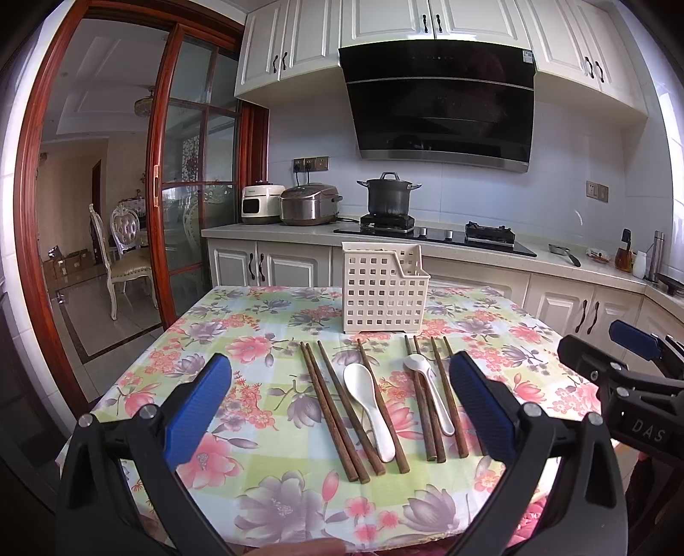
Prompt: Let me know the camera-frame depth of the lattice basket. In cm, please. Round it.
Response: 43 centimetres

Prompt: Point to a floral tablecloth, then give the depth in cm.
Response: (256, 427), 25 centimetres

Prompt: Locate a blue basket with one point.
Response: I don't see the blue basket anywhere in the frame.

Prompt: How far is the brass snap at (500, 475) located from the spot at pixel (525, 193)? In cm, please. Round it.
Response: The camera can't see the brass snap from here.

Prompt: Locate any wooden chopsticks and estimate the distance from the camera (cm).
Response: (330, 404), 29 centimetres

